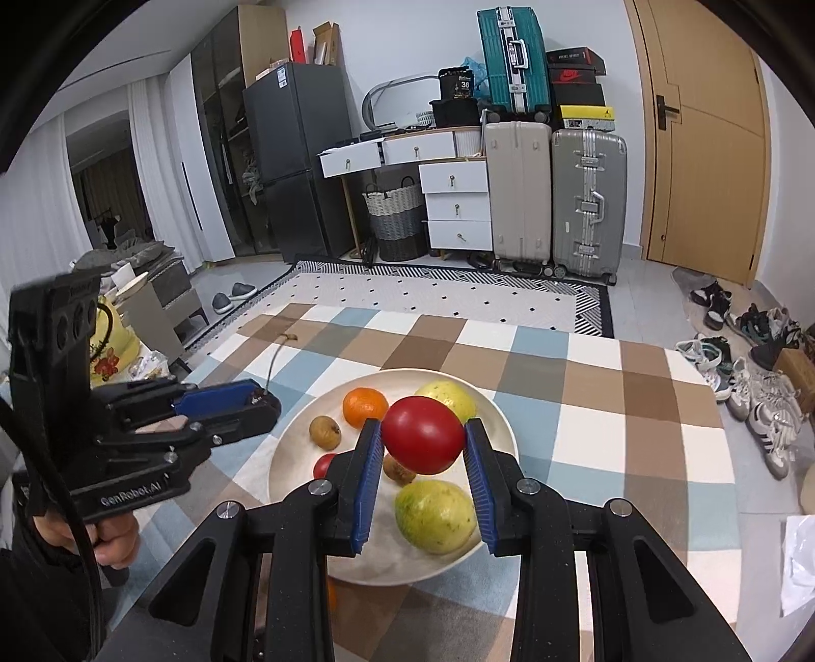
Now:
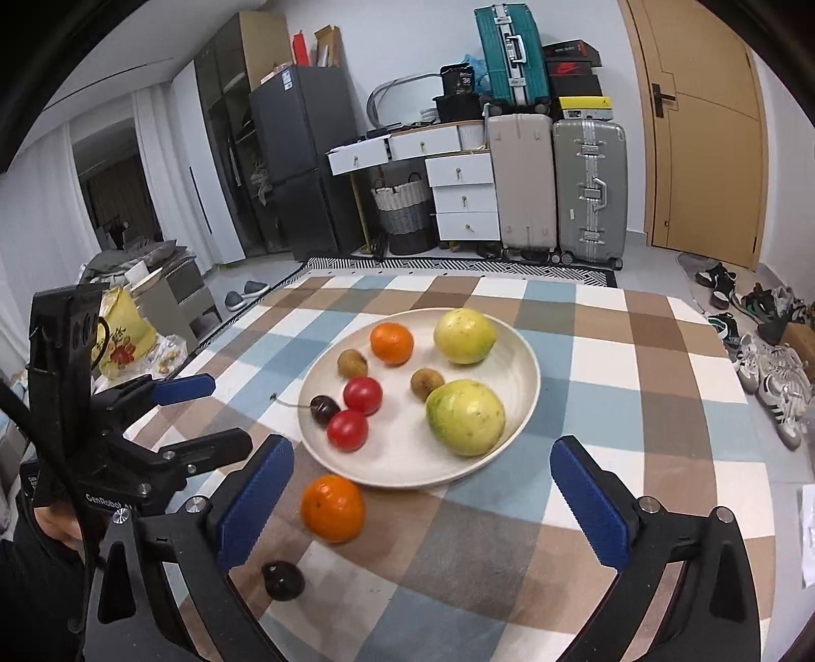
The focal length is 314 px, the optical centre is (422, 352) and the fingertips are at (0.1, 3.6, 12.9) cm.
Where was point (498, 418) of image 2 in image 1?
[469, 525]
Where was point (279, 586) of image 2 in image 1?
[260, 656]
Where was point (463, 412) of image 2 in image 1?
[433, 521]
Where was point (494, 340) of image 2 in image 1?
[473, 418]
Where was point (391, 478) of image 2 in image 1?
[361, 573]
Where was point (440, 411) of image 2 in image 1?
[409, 517]
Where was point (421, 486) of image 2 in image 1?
[389, 587]
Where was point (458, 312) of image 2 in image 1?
[437, 385]
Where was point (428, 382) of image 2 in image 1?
[400, 470]
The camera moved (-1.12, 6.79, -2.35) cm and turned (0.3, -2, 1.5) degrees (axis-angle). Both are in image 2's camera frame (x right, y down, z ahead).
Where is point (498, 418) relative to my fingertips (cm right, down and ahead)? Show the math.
Match in image 1: (469, 525)
Lens distortion: too large to triangulate
Depth by eye ≈ 20.2 cm
Right of the camera ≈ 5.1 cm
Down from the camera ≈ 4.4 cm
From the fingertips = (right, down, depth) − fingertips = (5.1, 4.4, 20.2) − (0.1, 3.6, 12.9) = (5.0, 0.8, 7.3) cm
Between the fingers? no
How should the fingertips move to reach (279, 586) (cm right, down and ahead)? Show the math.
Match in image 1: (260, 656)
Lens distortion: too large to triangulate
Depth by eye ≈ 13.8 cm
Right of the camera ≈ -8.8 cm
Down from the camera ≈ 14.5 cm
From the fingertips = (right, down, depth) − fingertips = (-8.8, 14.5, 13.8) − (0.1, 3.6, 12.9) = (-8.9, 10.9, 0.9) cm
Between the fingers? no
